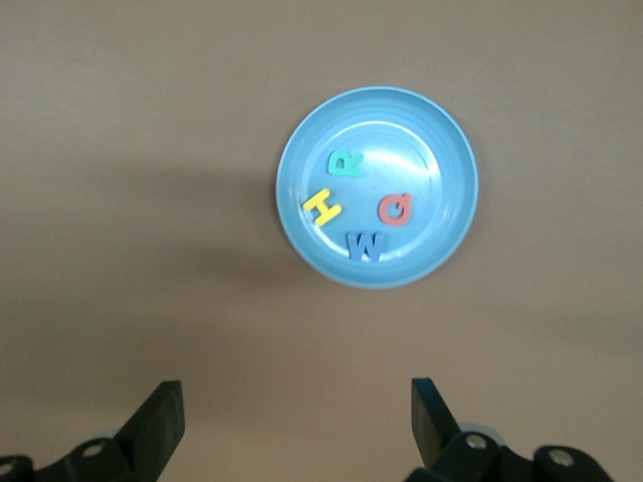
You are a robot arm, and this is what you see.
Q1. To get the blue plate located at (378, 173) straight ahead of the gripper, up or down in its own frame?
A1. Up

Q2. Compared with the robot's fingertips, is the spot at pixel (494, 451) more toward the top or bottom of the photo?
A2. Bottom

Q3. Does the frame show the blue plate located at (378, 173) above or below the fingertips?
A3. Above

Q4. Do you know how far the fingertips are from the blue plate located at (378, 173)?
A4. Approximately 27.6cm

